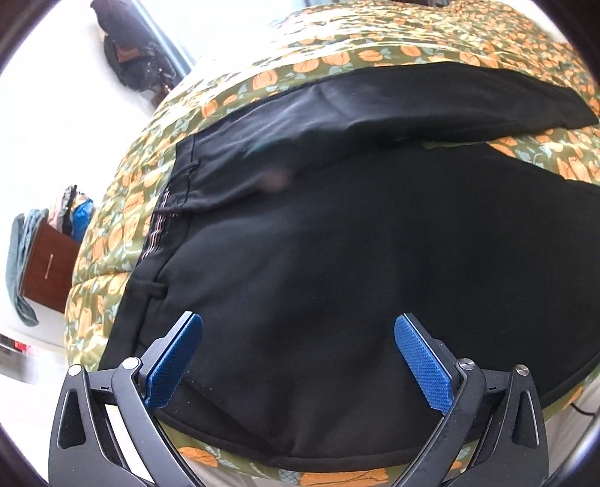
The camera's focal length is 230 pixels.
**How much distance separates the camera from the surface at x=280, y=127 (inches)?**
8 inches

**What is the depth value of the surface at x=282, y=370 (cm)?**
12 centimetres

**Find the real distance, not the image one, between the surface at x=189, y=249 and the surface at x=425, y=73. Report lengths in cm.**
39 centimetres

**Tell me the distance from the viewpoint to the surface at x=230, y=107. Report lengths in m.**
0.33 metres

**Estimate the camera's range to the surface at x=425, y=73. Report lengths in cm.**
23 centimetres

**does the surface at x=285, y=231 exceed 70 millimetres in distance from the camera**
yes

